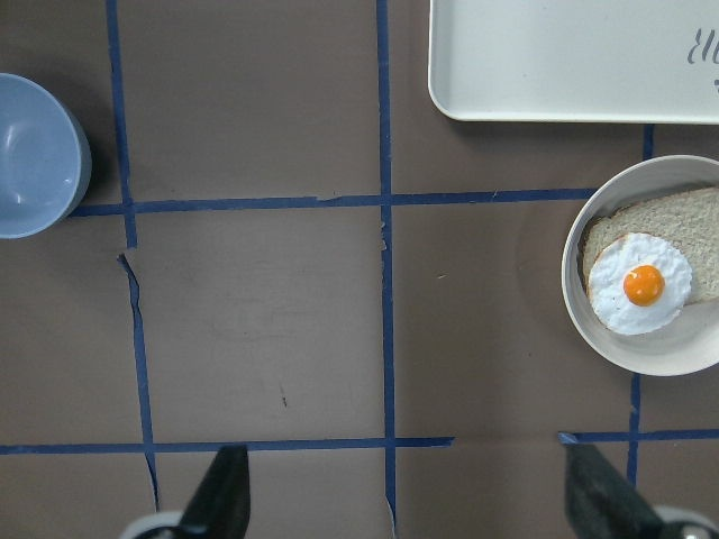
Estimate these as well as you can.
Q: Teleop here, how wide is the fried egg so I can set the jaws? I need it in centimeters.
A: 9.0 cm
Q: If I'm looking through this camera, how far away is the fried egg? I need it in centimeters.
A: 45.7 cm
